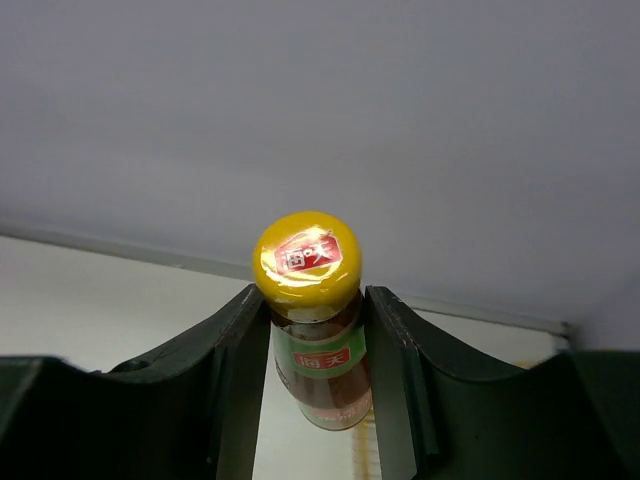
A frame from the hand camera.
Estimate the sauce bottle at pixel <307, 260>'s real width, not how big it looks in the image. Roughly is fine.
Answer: 2 centimetres
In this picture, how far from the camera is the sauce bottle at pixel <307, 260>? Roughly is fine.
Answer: 11 centimetres
